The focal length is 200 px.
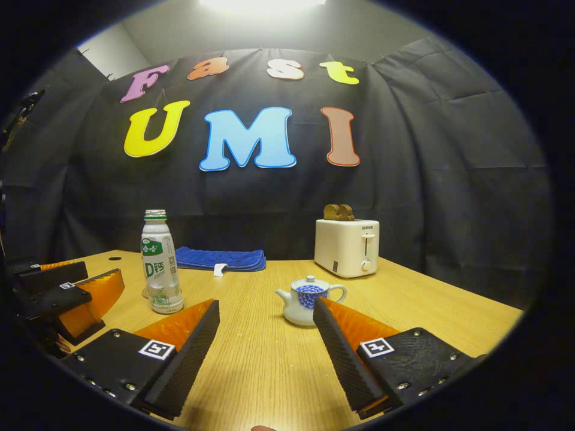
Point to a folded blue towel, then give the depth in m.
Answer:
[219, 258], 0.566 m

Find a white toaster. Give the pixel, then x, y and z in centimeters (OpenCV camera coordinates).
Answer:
(347, 247), at (15.2, 9.0, 45.8)

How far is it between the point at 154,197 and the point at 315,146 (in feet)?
2.25

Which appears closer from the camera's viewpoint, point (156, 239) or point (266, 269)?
point (156, 239)

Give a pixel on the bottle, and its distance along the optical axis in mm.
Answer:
[160,261], 237 mm

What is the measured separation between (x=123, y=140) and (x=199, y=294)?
865 millimetres

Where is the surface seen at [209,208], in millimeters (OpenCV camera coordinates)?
(-284, -32, 653)

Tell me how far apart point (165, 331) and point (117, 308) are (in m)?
0.29

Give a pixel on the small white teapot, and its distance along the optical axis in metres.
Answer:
(305, 300), 0.251 metres

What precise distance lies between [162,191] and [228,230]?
0.32 metres

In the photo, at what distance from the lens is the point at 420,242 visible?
577 millimetres

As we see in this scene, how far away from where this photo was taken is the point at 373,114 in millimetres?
752

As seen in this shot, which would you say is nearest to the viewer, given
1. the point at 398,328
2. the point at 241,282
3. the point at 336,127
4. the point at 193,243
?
the point at 398,328

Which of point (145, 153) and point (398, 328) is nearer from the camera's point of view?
point (398, 328)

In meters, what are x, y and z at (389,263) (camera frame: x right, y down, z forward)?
(0.343, 0.175, 0.550)

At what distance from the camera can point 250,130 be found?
671 mm

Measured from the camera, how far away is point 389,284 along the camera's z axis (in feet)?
1.26

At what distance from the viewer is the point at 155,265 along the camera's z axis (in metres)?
0.23

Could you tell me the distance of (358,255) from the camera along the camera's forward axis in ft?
1.48

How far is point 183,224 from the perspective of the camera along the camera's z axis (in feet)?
2.11

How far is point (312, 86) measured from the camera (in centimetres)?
73.5
